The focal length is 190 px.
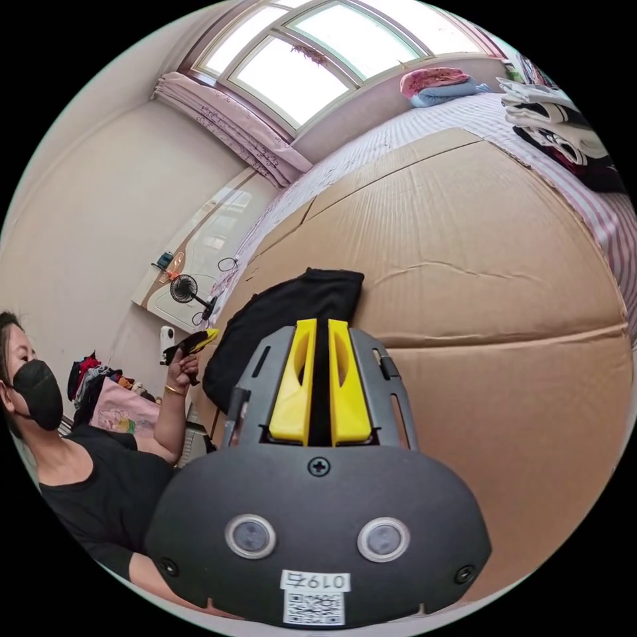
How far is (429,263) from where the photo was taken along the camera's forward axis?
0.893 ft

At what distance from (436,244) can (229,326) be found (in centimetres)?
82.0

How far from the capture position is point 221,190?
2.143 metres

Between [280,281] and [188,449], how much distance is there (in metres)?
1.561

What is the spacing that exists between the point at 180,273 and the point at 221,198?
1344mm

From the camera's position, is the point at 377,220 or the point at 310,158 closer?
the point at 377,220

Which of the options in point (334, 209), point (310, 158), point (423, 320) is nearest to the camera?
point (423, 320)

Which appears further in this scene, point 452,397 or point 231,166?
point 231,166

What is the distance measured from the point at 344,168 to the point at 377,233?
51.75 inches

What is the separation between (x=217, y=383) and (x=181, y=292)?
4.537 ft

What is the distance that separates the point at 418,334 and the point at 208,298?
2.085 meters

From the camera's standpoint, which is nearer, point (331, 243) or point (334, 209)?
point (331, 243)

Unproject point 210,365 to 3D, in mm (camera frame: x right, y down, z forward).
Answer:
(-447, 167, 666)

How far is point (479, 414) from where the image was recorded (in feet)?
0.461

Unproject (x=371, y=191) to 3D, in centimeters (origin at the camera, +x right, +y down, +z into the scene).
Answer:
(18.2, -48.6, 56.9)

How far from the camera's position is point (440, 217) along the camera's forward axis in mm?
295

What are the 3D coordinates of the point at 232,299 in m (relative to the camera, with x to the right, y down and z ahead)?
(-0.595, -0.167, 1.162)

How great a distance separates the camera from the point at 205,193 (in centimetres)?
199.8

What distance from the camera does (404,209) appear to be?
1.272 ft

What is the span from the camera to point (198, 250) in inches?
74.30

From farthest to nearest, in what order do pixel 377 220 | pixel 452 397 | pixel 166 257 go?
1. pixel 166 257
2. pixel 377 220
3. pixel 452 397

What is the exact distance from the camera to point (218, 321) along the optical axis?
1147 millimetres

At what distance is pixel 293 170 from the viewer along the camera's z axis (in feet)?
8.219
